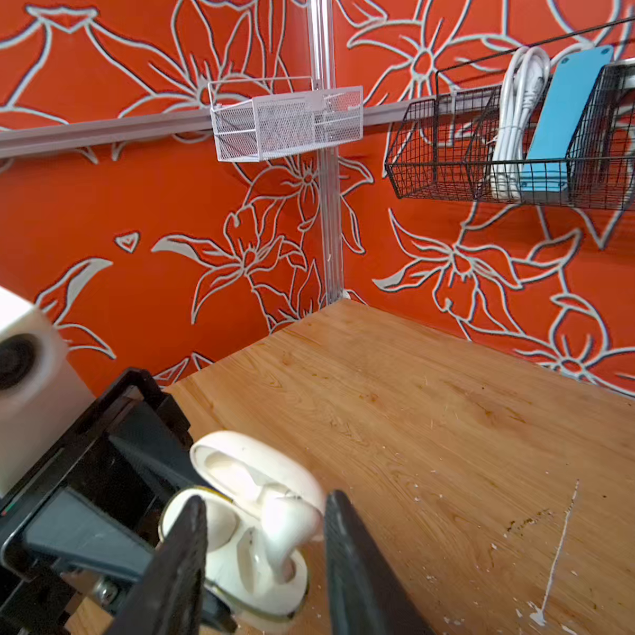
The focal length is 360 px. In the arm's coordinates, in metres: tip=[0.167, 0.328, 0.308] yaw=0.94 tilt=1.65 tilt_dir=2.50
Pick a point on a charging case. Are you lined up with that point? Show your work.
Charging case: pixel (244, 468)
Spot straight below the gripper: (277, 585)
Offset right in the picture ≈ -0.008 m
Offset up in the picture ≈ 0.026 m
Picture right, in the arm's axes = (cos(yaw), sin(yaw)) = (cos(0.94), sin(0.94)) = (0.590, 0.808)
Picture up, in the arm's axes = (-sin(yaw), cos(yaw)) = (-0.808, 0.590)
Move = offset right × picture right + offset up × picture up = -0.008 × (0.590, 0.808) + 0.026 × (-0.808, 0.590) = (-0.026, 0.009) m
Goal = tip + move = (0.167, 0.328) + (-0.026, 0.009) = (0.141, 0.337) m
Distance to move = √((-0.026)² + 0.009²) = 0.028 m
Lined up (within 0.02 m)? 0.028 ≥ 0.02, so no
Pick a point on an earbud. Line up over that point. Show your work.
Earbud: pixel (290, 519)
Spot straight below the gripper: (277, 585)
Offset right in the picture ≈ 0.007 m
Offset up in the picture ≈ 0.008 m
Picture right, in the arm's axes = (cos(yaw), sin(yaw)) = (cos(0.94), sin(0.94)) = (0.590, 0.808)
Picture up, in the arm's axes = (-sin(yaw), cos(yaw)) = (-0.808, 0.590)
Move = offset right × picture right + offset up × picture up = 0.007 × (0.590, 0.808) + 0.008 × (-0.808, 0.590) = (-0.002, 0.010) m
Goal = tip + move = (0.167, 0.328) + (-0.002, 0.010) = (0.165, 0.338) m
Distance to move = √((-0.002)² + 0.010²) = 0.010 m
Lined up already (within 0.02 m)? 0.010 < 0.02, so yes
